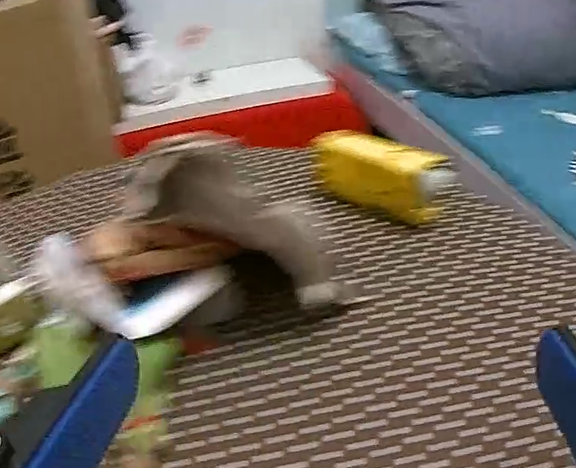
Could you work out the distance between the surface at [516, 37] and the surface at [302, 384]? 127.5 cm
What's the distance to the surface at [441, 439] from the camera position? 21.6 cm
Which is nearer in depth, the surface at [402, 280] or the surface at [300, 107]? The surface at [402, 280]
